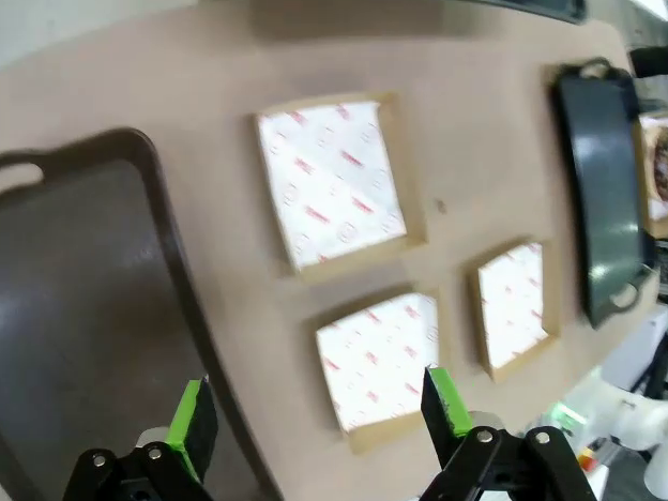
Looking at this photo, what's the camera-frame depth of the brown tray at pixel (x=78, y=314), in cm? 27.4 cm
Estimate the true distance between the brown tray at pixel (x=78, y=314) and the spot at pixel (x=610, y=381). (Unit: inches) 93.6 in
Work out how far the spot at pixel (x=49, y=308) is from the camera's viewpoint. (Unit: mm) 264 mm
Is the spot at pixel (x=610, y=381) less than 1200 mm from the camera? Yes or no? no
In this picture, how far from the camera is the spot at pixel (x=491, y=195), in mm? 428 mm
